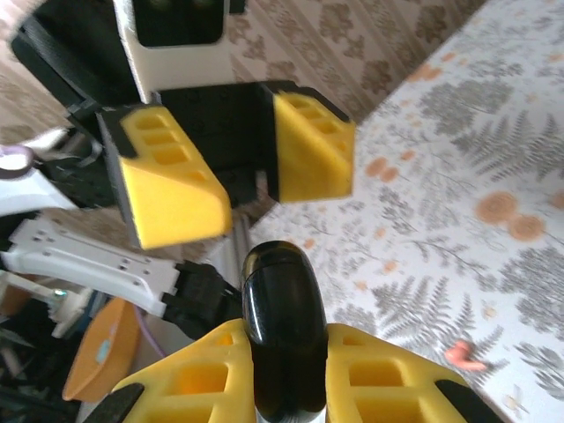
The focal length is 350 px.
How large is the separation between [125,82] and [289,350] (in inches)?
7.59

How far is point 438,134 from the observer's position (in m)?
0.495

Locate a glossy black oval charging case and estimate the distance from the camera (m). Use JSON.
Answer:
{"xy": [282, 327], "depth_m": 0.077}

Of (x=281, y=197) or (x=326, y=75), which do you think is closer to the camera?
(x=281, y=197)

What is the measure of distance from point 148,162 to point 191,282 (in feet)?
1.229

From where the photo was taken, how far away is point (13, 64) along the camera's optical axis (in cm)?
57.2

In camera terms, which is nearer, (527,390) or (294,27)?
(527,390)

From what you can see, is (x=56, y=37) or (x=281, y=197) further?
(x=56, y=37)

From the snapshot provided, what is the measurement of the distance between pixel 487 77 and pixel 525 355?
0.392 metres

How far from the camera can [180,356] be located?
7.3 cm

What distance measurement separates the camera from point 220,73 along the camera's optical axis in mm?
185

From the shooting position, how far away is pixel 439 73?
1.915 ft

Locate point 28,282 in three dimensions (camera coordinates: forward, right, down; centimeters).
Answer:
(123.5, -92.9, 25.8)

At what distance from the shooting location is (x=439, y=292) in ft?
1.155

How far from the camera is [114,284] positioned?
1.422 feet

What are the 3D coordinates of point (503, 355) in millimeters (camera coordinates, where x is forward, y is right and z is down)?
(280, 180, 119)

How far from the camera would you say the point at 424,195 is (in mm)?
445

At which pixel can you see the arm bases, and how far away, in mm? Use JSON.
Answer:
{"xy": [464, 355], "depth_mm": 294}

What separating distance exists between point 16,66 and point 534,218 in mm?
777
